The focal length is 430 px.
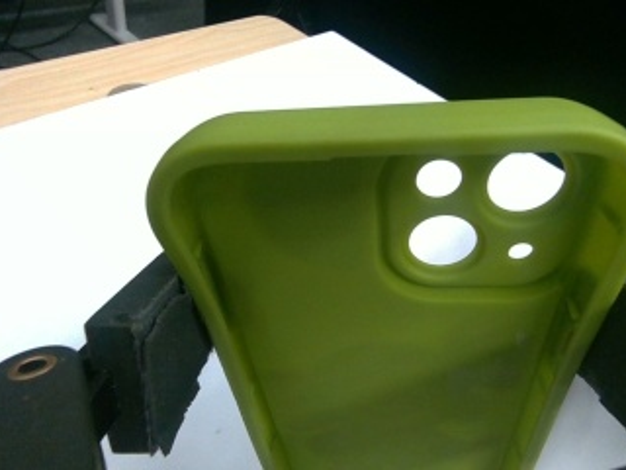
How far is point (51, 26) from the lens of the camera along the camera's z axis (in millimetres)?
1580

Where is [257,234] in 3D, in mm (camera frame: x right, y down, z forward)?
(-10, 0, 75)

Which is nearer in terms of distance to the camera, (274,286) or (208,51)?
(274,286)

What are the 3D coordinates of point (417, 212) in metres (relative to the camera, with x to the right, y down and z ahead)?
(0.018, -0.004, 0.072)

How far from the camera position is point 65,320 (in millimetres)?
218

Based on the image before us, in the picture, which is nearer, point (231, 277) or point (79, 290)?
point (231, 277)

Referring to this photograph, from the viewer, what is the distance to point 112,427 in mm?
70

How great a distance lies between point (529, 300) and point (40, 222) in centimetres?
26.1

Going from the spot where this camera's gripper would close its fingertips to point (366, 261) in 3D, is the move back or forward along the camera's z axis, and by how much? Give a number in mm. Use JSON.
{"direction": "back", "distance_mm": 36}

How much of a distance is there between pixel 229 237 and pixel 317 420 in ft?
0.194

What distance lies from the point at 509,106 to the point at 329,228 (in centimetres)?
3.4

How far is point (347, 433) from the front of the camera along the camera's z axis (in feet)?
0.370

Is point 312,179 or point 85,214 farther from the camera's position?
point 85,214

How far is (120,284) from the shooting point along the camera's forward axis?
236 mm

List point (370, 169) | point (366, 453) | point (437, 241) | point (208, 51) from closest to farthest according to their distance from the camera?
point (370, 169), point (366, 453), point (437, 241), point (208, 51)

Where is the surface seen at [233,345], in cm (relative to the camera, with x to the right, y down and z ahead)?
(-1.5, 2.2, 8.5)

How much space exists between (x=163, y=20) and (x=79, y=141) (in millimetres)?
1769

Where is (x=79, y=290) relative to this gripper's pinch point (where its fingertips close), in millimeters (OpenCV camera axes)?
(-139, 21, 117)

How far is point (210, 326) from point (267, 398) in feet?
0.103

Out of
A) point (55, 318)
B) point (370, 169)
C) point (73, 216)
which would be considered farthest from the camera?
point (73, 216)

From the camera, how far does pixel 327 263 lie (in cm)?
7.7

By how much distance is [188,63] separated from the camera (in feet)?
1.384

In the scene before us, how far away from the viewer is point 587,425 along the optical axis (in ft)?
0.762

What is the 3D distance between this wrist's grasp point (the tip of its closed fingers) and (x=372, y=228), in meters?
0.041

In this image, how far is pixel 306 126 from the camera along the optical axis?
0.060 meters

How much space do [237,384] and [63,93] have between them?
358 mm

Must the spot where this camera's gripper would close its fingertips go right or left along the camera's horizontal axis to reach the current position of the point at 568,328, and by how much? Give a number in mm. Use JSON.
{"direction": "right", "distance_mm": 28}
